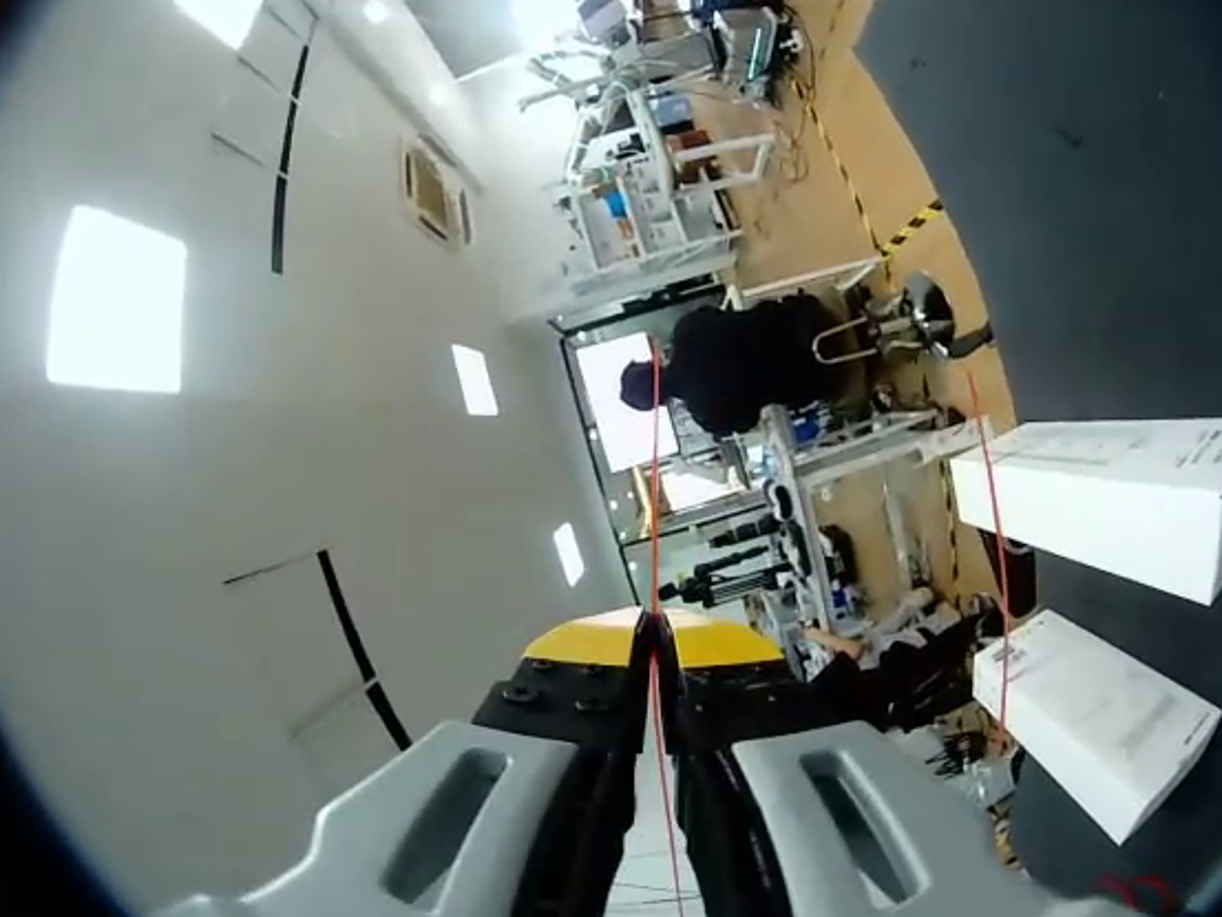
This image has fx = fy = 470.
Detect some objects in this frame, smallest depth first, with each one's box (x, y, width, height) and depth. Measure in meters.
1. white metal frame: [672, 133, 104, 61], 2.599 m
2. ceiling light panel: [451, 345, 48, 73], 3.650 m
3. ceiling light panel: [552, 524, 34, 62], 4.748 m

